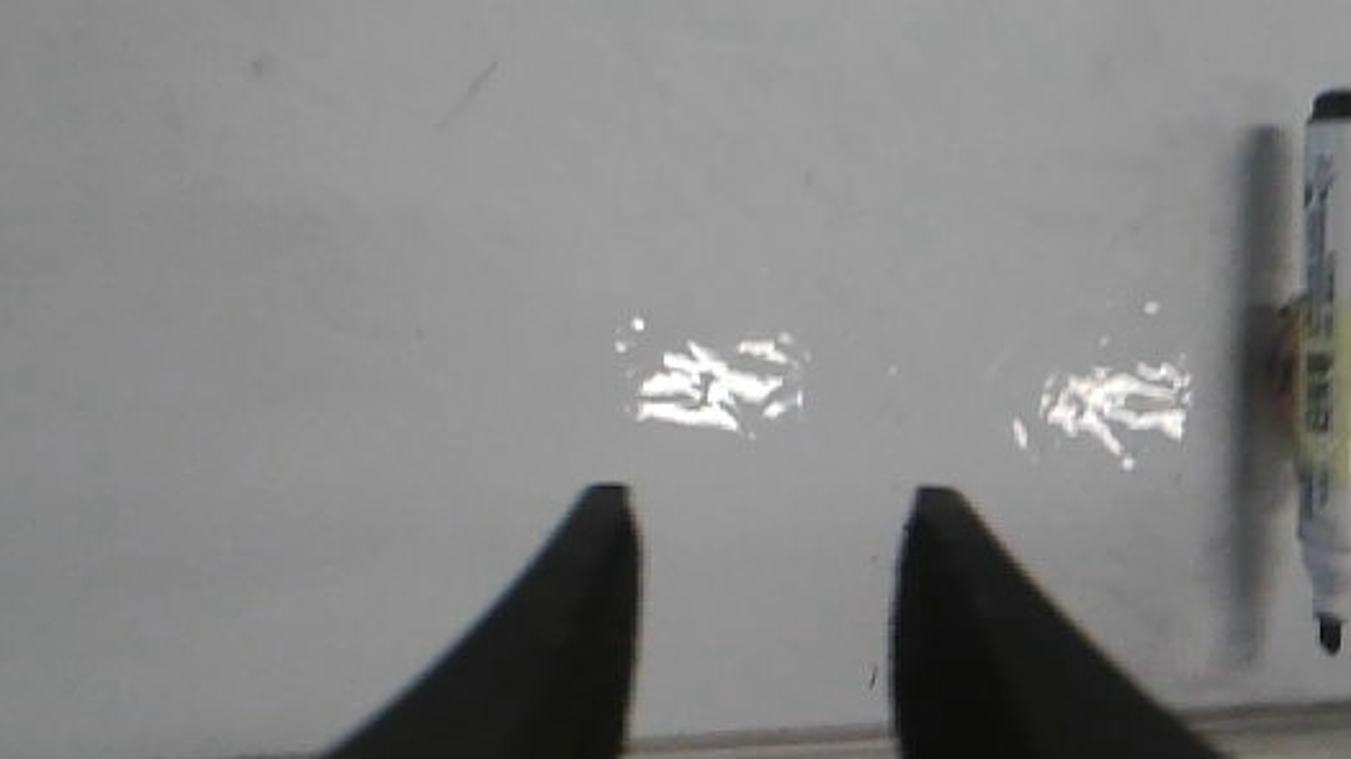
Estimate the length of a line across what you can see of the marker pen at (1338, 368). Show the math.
Real size ≈ 13.5 cm
Edges: (1328, 652), (1348, 91)
Size in pixels = √((1348 − 1328)² + (652 − 91)²) = 561 px
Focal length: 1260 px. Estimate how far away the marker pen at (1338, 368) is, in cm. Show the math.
Depth = focal length × real size / size in pixels = 1260 × 13.5 / 561 = 30.3 cm
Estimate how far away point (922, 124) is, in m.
0.27
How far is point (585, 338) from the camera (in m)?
0.25
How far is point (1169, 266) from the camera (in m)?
0.30
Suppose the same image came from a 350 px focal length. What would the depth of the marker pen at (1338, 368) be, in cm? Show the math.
Depth = focal length × real size / size in pixels = 350 × 13.5 / 561 = 8.4 cm
